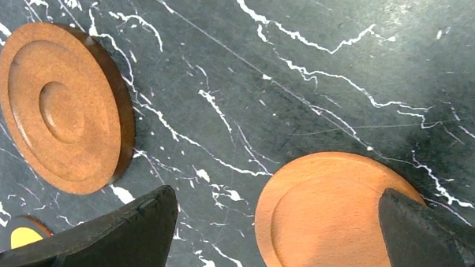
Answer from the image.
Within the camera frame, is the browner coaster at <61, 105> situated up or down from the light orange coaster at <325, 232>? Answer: up
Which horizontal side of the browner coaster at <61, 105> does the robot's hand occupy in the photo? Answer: right
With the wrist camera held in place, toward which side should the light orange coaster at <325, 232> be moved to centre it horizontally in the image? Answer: left
